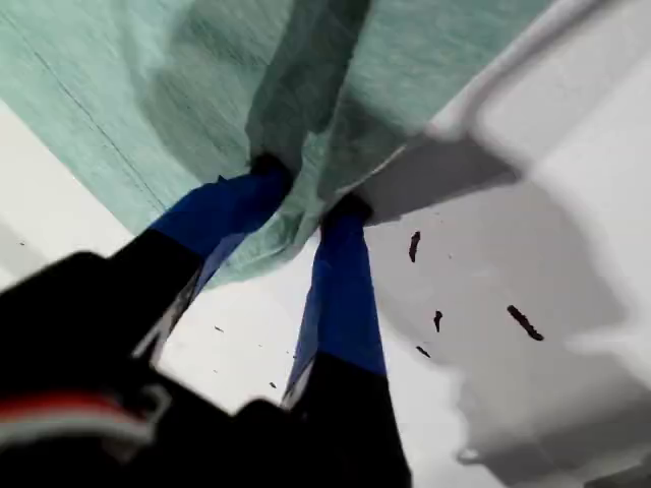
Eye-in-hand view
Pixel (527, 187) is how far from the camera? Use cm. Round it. 12 centimetres
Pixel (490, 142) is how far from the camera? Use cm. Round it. 11 centimetres
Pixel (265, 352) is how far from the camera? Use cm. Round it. 21 centimetres
